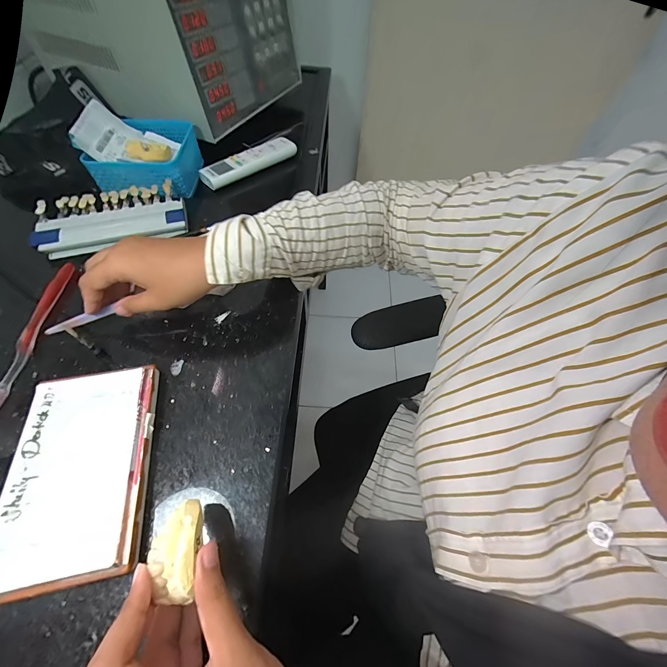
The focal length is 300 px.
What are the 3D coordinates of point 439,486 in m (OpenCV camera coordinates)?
(0.080, 0.115, 0.224)

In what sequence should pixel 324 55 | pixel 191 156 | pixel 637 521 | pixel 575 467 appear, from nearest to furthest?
pixel 637 521, pixel 575 467, pixel 191 156, pixel 324 55

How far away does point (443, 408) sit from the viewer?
23.2 centimetres

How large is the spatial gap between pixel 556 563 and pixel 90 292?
0.384 meters

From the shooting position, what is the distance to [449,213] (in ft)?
0.802

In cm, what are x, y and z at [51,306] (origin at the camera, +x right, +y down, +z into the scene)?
(-30.1, -2.9, 31.6)

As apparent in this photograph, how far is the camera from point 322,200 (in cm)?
29.2

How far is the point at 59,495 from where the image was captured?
0.212 meters

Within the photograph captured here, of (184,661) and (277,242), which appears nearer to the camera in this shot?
(184,661)

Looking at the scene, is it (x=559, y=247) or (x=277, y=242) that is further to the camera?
(x=277, y=242)

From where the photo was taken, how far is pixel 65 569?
188 mm

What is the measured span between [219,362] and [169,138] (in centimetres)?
41.9

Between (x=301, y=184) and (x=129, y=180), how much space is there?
11.48 inches

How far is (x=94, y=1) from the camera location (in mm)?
409

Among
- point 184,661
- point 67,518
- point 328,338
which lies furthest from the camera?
point 328,338

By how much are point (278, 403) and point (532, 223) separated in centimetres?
23.6

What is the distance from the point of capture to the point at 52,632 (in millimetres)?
187

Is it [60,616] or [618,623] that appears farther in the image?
[60,616]

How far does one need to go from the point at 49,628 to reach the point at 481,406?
315 millimetres

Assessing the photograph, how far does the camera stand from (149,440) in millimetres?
242

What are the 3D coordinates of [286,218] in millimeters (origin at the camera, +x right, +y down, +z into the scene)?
(-44, -108, 278)

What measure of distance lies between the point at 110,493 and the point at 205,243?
203 millimetres

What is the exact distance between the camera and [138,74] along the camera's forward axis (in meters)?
0.470
